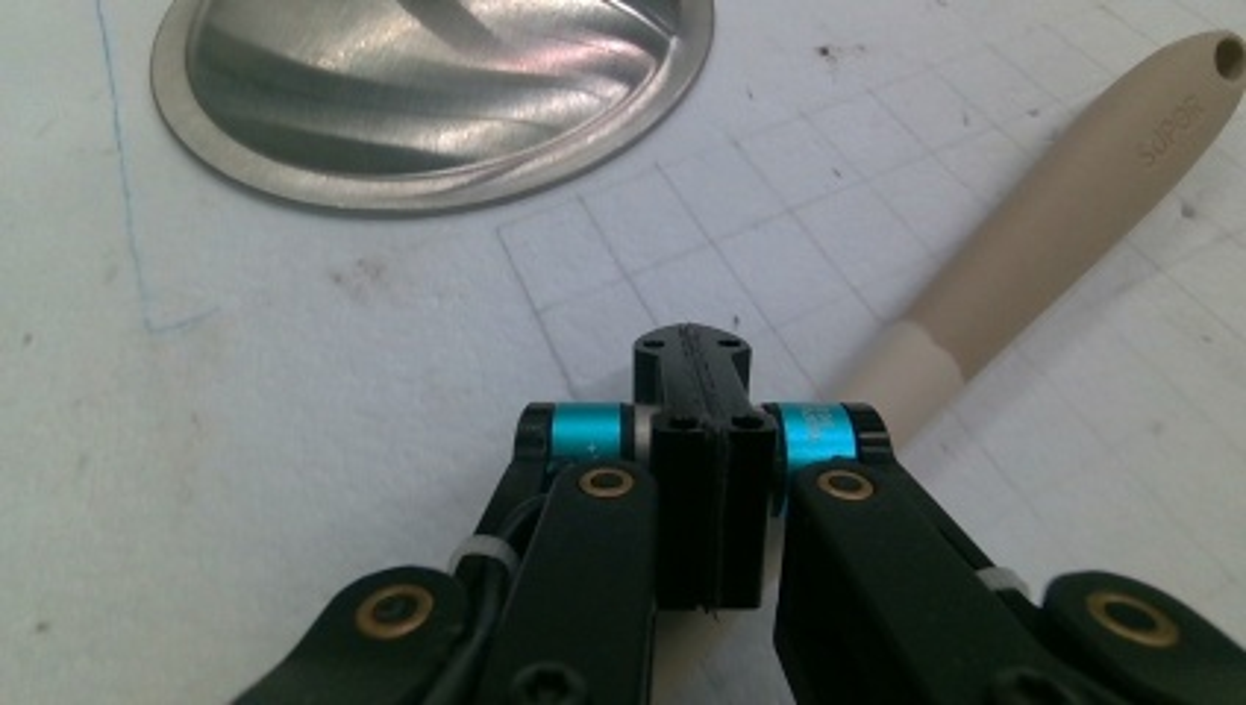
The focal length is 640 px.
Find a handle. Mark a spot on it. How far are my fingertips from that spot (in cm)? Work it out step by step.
Where the fingertips would meet: at (677, 394), depth ≈ 11.4 cm
Handle: at (1059, 218), depth ≈ 12.4 cm
Forward = object depth - fingertip depth = 12.4 - 11.4 = 1.0 cm
Right of the fingertips ≈ 7.6 cm
Down from the fingertips ≈ -3.4 cm
Total distance = sqrt(forward^2 + right^2 + down^2) = sqrt(1.0^2 + 7.6^2 + (-3.4)^2) = 8.4 cm
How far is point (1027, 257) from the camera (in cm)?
12.2
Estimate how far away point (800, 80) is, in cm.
16.1
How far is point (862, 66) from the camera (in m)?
0.163
